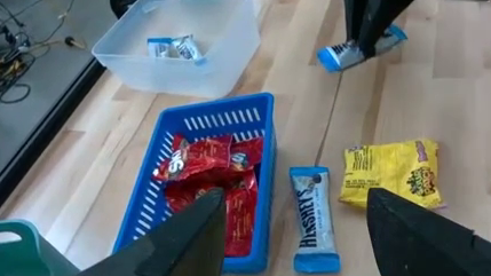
Question: To centre the yellow pack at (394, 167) by extending the frame, which side should I extend, right or left?
Answer: Right.

Question: To back away from the yellow pack, should the gripper move toward the right or left side of the image?
Answer: Left.

